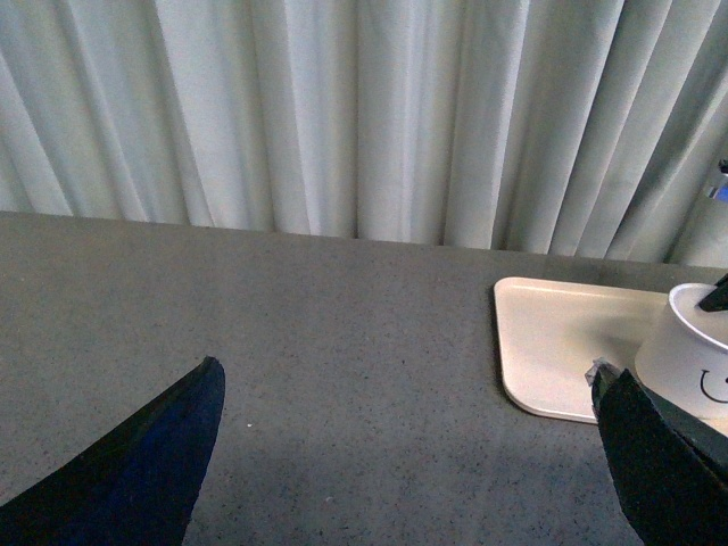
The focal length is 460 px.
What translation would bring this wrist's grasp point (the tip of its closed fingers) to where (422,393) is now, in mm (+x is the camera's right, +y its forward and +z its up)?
(45, 315, -83)

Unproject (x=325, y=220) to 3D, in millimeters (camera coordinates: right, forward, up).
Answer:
(-60, 722, 95)

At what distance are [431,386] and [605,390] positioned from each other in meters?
0.340

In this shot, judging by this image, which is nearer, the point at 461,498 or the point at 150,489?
the point at 150,489

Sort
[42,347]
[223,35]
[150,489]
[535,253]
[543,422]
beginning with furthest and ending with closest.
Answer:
[535,253] → [223,35] → [42,347] → [543,422] → [150,489]

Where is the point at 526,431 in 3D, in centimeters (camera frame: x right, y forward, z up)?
(13.6, 37.9, -12.7)

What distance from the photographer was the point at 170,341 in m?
0.476

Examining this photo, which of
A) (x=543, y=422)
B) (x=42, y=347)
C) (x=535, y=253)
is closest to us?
(x=543, y=422)

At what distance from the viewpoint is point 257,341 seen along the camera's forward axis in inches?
18.85

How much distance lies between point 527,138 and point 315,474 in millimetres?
495

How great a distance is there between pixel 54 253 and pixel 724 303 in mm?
803

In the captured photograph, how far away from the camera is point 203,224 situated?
2.412 feet

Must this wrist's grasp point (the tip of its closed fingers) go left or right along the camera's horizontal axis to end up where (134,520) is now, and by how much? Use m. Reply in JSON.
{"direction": "left", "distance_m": 0.044}

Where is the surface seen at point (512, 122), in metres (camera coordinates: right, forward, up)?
(0.192, 0.584, 0.203)

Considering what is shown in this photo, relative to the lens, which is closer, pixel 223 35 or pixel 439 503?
pixel 439 503

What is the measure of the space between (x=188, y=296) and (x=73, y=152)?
354 mm

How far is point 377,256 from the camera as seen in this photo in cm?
66.1

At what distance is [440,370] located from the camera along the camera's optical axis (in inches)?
17.55

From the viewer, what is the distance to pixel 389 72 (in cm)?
54.8

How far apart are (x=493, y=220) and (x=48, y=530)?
0.658m

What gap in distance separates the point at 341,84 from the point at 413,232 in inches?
9.47

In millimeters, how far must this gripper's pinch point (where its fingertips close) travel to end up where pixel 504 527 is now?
267

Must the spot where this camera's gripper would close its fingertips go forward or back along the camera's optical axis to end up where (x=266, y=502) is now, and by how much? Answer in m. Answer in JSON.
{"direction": "forward", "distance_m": 0.219}

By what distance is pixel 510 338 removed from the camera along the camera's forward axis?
492 millimetres

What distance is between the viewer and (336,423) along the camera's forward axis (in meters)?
0.384

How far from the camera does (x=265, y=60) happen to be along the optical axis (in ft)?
1.849

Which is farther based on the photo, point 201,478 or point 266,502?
point 266,502
